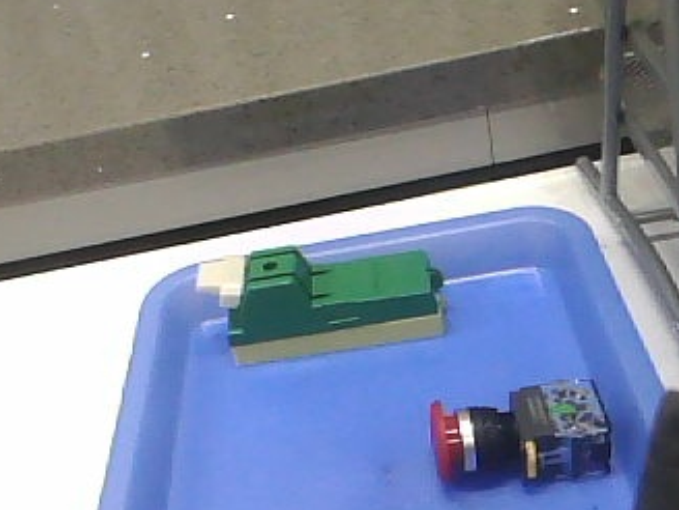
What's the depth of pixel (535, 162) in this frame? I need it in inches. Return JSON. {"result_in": 26.9}
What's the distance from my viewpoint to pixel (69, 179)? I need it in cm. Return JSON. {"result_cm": 65.8}
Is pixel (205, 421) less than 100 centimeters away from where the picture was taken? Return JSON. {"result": true}
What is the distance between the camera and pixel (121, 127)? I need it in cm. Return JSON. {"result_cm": 64.0}
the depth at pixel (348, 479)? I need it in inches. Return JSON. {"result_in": 19.1}
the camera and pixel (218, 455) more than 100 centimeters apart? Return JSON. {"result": false}
